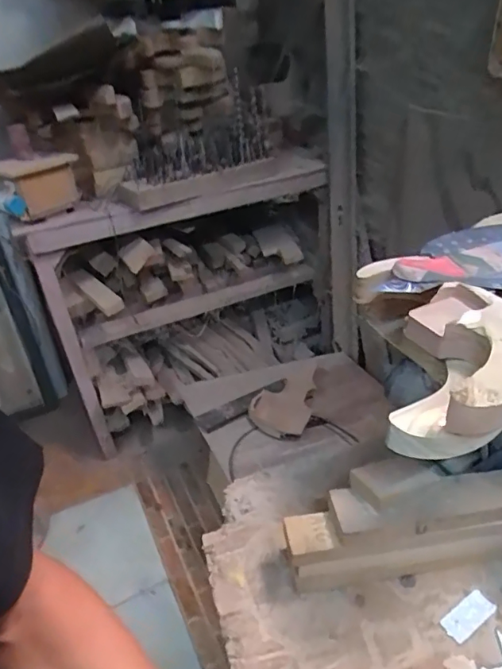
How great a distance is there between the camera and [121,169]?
4.330 ft

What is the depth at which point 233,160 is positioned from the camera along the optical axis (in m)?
1.424

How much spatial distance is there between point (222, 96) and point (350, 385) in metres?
0.944

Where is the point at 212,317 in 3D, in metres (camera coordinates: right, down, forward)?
(-0.131, -0.058, 1.685)

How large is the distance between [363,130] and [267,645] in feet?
4.269

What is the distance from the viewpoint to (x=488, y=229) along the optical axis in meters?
0.683

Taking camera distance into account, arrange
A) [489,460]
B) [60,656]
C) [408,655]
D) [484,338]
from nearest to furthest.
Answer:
1. [60,656]
2. [484,338]
3. [408,655]
4. [489,460]

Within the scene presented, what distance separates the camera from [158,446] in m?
1.815

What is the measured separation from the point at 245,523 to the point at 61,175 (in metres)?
0.950

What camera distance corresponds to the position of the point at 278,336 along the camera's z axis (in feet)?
6.584

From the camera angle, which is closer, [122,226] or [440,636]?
[440,636]

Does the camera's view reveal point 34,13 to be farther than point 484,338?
Yes

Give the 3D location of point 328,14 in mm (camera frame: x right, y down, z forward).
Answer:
(203, -838, 1300)

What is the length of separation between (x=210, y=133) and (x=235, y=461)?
90.7 cm

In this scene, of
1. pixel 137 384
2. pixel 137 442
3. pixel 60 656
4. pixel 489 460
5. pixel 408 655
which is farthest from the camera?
pixel 137 442

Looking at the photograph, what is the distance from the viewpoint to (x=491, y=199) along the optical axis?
1.181m

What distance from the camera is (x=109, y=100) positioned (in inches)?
50.36

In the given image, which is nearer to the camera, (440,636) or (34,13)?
(440,636)

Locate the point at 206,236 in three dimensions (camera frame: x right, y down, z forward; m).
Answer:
(-0.158, -0.345, 1.742)

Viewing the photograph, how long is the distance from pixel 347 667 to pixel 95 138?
52.09 inches

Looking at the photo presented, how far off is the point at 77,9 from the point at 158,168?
1.562 feet

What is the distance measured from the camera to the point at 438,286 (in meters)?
0.593

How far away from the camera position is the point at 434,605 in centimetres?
64.5
